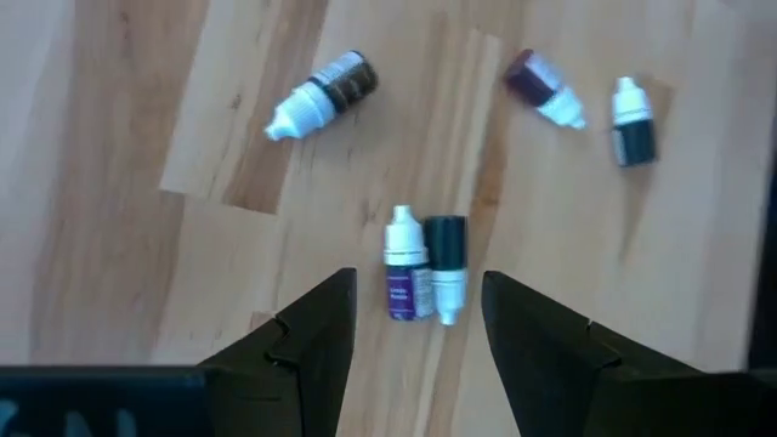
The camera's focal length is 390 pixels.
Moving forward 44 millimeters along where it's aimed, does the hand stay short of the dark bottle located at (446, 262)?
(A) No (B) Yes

B

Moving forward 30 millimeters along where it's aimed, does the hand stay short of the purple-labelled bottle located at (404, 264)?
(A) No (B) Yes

B

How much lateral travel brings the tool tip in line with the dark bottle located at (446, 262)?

1.3 centimeters to the right.

